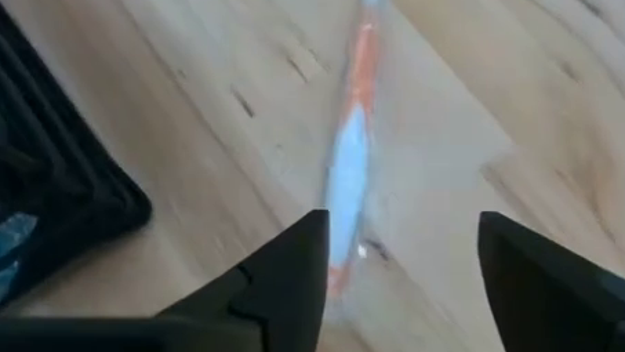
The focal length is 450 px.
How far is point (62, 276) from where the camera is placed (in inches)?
6.52

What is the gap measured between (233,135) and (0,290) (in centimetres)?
8.7

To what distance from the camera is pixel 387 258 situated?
0.546 feet

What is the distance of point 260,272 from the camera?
0.07 metres

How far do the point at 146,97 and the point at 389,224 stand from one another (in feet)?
0.35

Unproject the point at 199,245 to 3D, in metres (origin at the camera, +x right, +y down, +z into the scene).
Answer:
(-0.040, 0.025, 0.169)

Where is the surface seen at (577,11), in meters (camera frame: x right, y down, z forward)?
(0.126, -0.078, 0.196)

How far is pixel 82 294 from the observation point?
16.4cm

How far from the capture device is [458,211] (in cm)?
17.1

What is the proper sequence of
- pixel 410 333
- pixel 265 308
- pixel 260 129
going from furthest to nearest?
pixel 260 129 > pixel 410 333 > pixel 265 308

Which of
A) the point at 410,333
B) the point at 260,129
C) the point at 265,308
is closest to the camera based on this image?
the point at 265,308

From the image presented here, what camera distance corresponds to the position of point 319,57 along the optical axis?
18.9 centimetres

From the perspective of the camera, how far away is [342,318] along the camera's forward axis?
6.34 inches

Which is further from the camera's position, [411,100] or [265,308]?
[411,100]

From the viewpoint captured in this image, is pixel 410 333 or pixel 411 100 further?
pixel 411 100

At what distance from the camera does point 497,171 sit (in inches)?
6.89

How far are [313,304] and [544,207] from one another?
12.4 cm

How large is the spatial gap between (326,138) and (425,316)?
77 millimetres

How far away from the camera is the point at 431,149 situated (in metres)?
0.18

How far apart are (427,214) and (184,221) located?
0.298 ft

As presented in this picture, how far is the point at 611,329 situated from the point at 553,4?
0.626 feet

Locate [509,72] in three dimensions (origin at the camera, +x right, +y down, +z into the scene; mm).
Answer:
(87, -46, 187)
